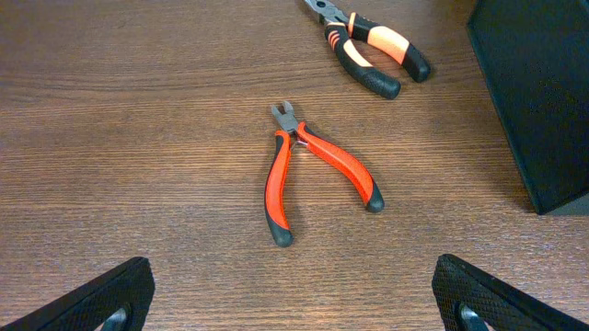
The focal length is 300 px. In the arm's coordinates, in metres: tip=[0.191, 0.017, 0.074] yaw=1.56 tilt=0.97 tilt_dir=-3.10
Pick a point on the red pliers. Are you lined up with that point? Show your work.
Red pliers: pixel (334, 155)
Spot straight below the gripper: (305, 298)
Error right in the image ≈ 0.021 m
Error up in the image ≈ 0.087 m
Image right, in the arm's axes = (cos(yaw), sin(yaw)) = (cos(1.56), sin(1.56)) = (0.011, 1.000)
Image up, in the arm's axes = (-sin(yaw), cos(yaw)) = (-1.000, 0.011)
Move = error right × image right + error up × image up = 0.021 × (0.011, 1.000) + 0.087 × (-1.000, 0.011) = (-0.087, 0.022) m
New position = tip + move = (0.191, 0.017) + (-0.087, 0.022) = (0.104, 0.039) m
Distance to move = √((-0.087)² + 0.022²) = 0.090 m
Lined up (within 0.02 m)? 0.090 ≥ 0.02, so no
